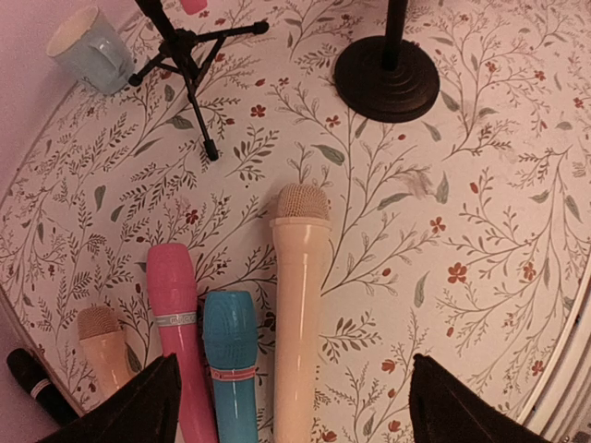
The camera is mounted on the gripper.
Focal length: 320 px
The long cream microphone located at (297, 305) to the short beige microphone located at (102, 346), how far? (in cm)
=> Approximately 18.5cm.
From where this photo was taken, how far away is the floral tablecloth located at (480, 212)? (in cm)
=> I'd estimate 25.4cm.
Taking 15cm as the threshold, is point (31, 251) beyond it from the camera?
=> yes
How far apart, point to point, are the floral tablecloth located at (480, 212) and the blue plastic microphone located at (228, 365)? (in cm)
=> Approximately 25.2cm.
